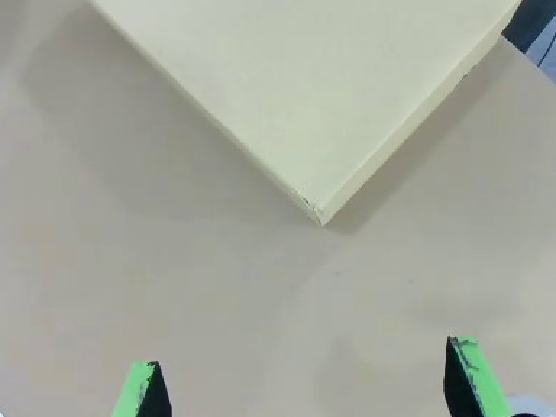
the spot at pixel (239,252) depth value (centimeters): 44.2
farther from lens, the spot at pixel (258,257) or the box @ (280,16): spot at pixel (258,257)
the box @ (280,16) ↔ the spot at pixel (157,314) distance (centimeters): 26.8
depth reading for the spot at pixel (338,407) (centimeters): 41.7
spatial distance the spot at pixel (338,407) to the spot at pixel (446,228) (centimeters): 17.5
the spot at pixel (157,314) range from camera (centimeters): 44.5
